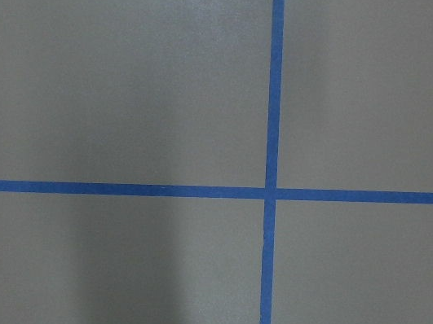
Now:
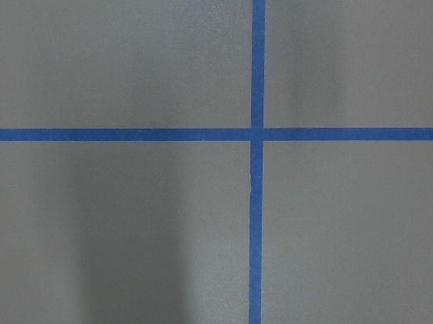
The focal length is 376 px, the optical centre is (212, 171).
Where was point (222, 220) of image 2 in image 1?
[236, 271]
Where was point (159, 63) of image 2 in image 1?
[183, 126]
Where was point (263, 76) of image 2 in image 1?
[278, 142]
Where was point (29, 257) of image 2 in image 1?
[54, 301]
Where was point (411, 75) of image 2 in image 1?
[410, 145]
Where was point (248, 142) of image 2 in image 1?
[262, 201]
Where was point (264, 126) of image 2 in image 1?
[277, 187]
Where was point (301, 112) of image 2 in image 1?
[311, 175]
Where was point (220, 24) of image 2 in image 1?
[240, 93]
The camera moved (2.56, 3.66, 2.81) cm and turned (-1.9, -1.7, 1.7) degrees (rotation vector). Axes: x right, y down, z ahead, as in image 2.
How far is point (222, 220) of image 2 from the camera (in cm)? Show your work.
Match in image 1: (236, 271)
Lens distortion: small
Corrected for the turn = (236, 271) rotated by (1.9, 1.7, -1.7) degrees = (250, 257)
Parallax in y = 257 − 220 = 37 px
Pixels from centre = 257 − 171 = 86 px
Depth = (focal length × move down − pixels from centre × move ahead) ÷ parallax = (376 × 3.66 − 86 × 2.81) ÷ 37 = (1376.16 − 241.66) ÷ 37 = 1134.5 ÷ 37 = 30.7 cm
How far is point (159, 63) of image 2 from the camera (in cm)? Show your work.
Match in image 1: (183, 126)
Lens distortion: small
Corrected for the turn = (183, 126) rotated by (1.9, 1.7, -1.7) degrees = (193, 114)
Parallax in y = 114 − 63 = 51 px
Pixels from centre = 114 − 171 = -57 px
Depth = (focal length × move down − pixels from centre × move ahead) ÷ parallax = (376 × 3.66 − (-57) × 2.81) ÷ 51 = (1376.16 − (-160.17)) ÷ 51 = 1536.33 ÷ 51 = 30.1 cm
